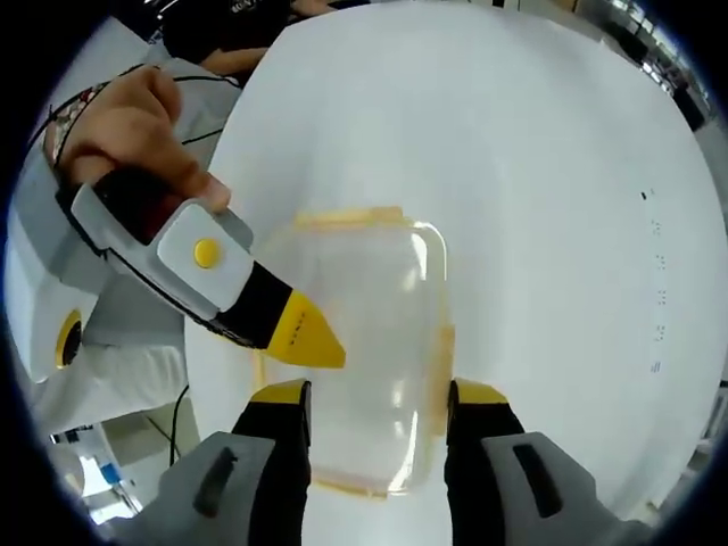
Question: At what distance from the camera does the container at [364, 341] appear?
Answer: The container at [364, 341] sits about 19 centimeters away.

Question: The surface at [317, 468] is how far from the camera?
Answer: Looks like 19 centimeters.

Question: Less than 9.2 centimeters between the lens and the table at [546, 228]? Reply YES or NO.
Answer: NO

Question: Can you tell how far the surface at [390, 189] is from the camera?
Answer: Depth: 20 centimeters.

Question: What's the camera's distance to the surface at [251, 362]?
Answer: Depth: 21 centimeters.

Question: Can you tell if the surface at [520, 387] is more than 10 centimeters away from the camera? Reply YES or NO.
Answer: YES

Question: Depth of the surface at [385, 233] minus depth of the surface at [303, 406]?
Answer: 12 centimeters.

